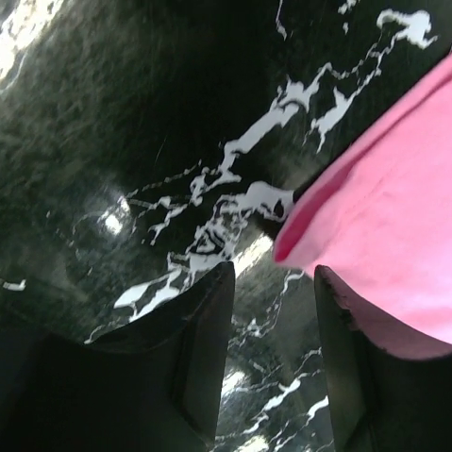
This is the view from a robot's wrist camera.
Are my finger tips less than 4.7 cm off from the pink cloth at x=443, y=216? Reply YES or NO.
NO
